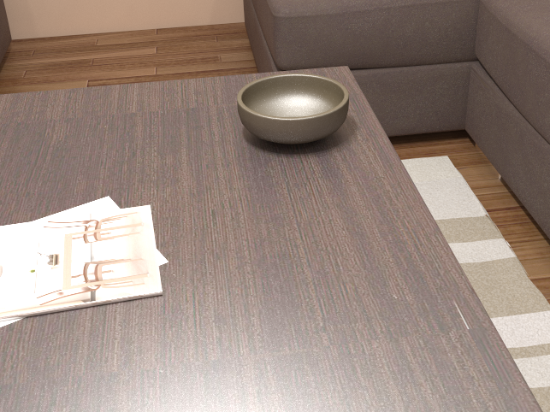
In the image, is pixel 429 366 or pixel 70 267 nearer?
pixel 429 366

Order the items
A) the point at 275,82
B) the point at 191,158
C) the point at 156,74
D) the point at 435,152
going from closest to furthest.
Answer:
the point at 191,158
the point at 275,82
the point at 435,152
the point at 156,74

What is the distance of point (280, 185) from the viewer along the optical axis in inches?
53.1

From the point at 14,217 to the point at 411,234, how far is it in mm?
665

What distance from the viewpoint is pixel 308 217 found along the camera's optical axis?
1256 mm

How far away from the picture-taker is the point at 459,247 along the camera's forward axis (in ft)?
6.93

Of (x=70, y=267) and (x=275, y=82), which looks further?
(x=275, y=82)

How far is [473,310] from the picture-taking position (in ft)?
3.42

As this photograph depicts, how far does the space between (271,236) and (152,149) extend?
1.28 feet

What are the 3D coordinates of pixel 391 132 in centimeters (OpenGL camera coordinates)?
(40, 25, -258)

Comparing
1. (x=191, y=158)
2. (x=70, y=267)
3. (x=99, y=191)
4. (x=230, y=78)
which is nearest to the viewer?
(x=70, y=267)

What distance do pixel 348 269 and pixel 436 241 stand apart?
0.51 ft

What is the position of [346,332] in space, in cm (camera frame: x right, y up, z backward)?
(10, -17, -102)

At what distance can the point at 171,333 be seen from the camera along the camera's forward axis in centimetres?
103

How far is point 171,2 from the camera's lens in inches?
147

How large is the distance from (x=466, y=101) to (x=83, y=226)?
166 cm

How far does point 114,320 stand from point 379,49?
159 centimetres

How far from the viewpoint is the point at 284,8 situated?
2.31 m

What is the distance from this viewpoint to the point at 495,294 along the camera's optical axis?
193 centimetres

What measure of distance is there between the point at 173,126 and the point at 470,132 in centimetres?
132

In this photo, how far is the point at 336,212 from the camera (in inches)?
49.8

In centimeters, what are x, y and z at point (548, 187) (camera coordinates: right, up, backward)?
(73, 5, -200)

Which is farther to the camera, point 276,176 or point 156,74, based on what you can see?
point 156,74
